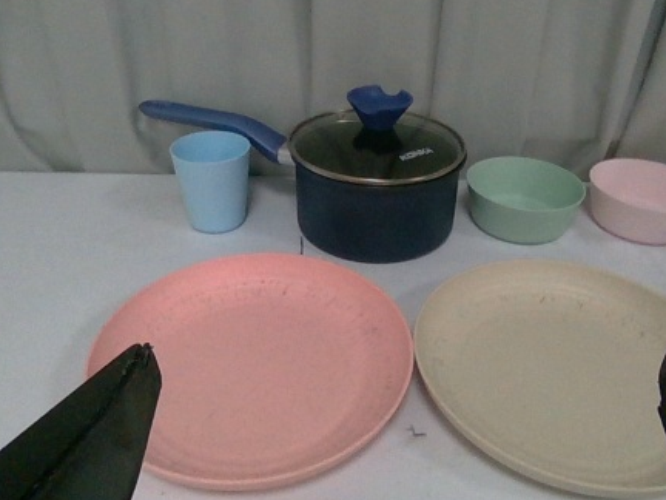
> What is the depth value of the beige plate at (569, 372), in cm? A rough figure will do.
45 centimeters.
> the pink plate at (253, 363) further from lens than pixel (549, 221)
No.
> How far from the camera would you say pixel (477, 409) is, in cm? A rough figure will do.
42 centimeters.
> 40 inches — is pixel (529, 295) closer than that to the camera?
Yes.
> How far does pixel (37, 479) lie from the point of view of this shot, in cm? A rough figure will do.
7 centimeters.
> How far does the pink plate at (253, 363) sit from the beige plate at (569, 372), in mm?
232 millimeters.
